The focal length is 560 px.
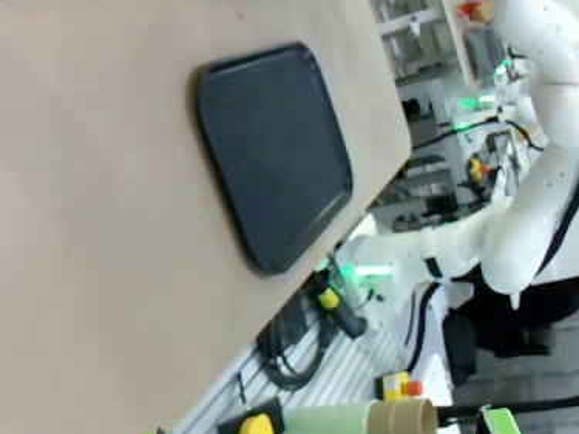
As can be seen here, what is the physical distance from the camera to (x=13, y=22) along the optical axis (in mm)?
405

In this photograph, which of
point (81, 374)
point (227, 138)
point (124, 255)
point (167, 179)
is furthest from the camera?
point (227, 138)

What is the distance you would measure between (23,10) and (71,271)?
22.3 centimetres

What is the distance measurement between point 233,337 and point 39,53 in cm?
34.9

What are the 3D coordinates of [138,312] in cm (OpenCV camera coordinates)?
(-13.5, 8.5, 48.4)

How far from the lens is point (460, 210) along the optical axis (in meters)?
2.58

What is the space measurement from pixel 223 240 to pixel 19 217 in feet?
0.84

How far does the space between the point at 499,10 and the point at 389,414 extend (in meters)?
0.59

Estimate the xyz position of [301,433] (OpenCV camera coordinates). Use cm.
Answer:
(1.9, 34.8, 86.3)

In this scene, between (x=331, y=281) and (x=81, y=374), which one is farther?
(x=331, y=281)

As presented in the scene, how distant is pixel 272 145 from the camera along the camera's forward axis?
724 millimetres

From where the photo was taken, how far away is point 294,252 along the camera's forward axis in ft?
2.36

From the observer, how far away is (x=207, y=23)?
64.4 cm

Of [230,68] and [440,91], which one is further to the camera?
[440,91]

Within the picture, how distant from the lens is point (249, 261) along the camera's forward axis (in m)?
0.65

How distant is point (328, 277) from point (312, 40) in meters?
0.42

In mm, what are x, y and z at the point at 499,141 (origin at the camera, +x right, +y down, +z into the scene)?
(1191, -434, 3032)

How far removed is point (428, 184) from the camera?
9.497 ft

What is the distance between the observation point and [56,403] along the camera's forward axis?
390 mm

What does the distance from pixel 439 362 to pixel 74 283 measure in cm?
123.4

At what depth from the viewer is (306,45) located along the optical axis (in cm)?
83.4

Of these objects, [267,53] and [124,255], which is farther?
[267,53]

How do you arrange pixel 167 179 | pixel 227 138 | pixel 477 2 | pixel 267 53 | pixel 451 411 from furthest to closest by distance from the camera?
pixel 477 2
pixel 451 411
pixel 267 53
pixel 227 138
pixel 167 179
